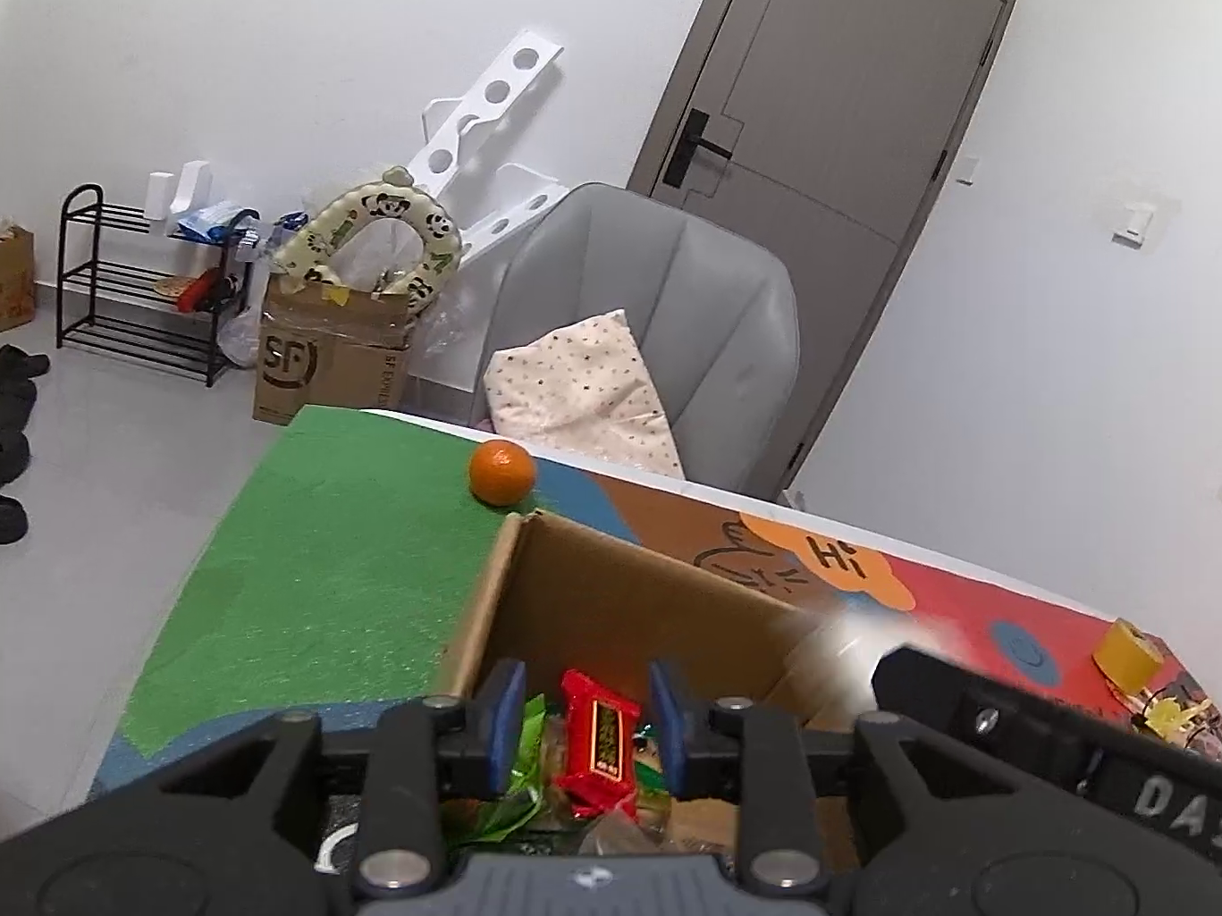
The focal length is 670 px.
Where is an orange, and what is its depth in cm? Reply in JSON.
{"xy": [500, 469], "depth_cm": 40.3}
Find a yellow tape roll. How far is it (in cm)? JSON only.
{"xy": [1125, 654], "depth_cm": 52.1}
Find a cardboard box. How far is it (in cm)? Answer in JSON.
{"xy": [331, 344], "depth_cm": 150.7}
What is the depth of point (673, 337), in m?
1.019
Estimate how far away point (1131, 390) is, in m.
0.938
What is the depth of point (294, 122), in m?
1.454
